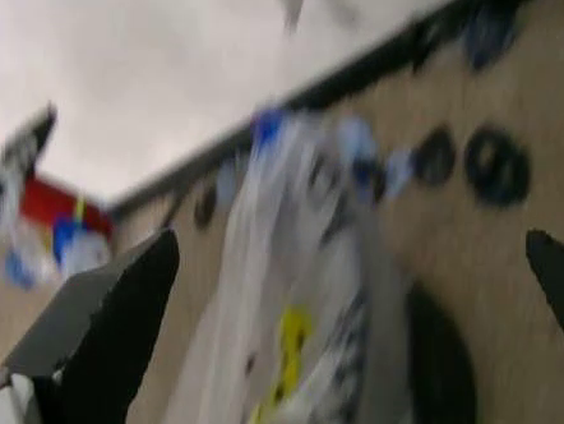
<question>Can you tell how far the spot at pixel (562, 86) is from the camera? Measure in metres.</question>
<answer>about 0.432 m</answer>
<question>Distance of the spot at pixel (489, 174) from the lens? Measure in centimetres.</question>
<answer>about 46.0 cm</answer>
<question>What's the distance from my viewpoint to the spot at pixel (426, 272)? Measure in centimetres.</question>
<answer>about 48.1 cm</answer>
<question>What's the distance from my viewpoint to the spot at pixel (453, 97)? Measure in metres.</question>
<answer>about 0.516 m</answer>
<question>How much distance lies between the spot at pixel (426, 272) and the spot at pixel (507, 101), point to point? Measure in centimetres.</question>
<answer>about 17.5 cm</answer>
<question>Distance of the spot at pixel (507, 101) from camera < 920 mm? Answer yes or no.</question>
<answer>yes</answer>
